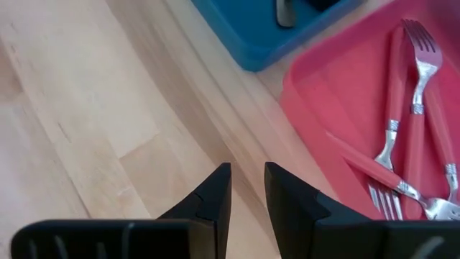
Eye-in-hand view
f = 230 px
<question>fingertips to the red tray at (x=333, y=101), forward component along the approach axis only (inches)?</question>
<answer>4.9 in forward.</answer>
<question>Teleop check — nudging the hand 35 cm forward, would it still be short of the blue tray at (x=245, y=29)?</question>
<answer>no</answer>
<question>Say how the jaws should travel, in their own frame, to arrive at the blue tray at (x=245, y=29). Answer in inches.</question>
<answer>The TCP reaches the blue tray at (x=245, y=29) after a tool-frame translation of 0.2 in to the right, 2.7 in up and 6.3 in forward.</answer>
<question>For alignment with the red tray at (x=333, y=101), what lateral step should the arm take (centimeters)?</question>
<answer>9.0 cm to the right to line up with the red tray at (x=333, y=101).</answer>
